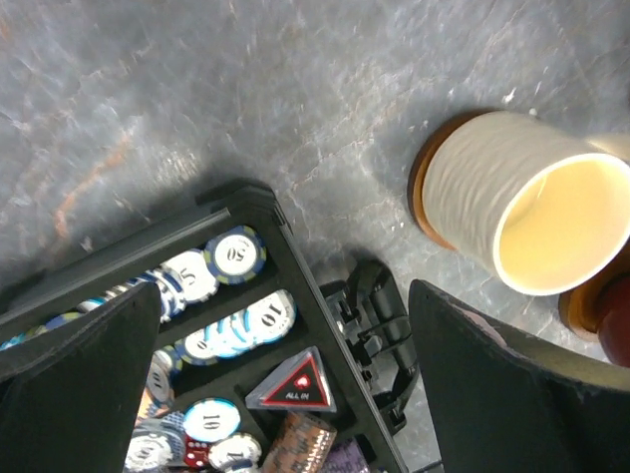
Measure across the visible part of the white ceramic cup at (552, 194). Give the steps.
Physical size ≈ 12.0 cm
Endpoints: (455, 130), (624, 242)
Size in pixels = √((624 − 455)² + (242 − 130)²) = 203 px
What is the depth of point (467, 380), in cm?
10.0
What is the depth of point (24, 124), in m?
0.258
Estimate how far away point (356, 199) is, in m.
0.319
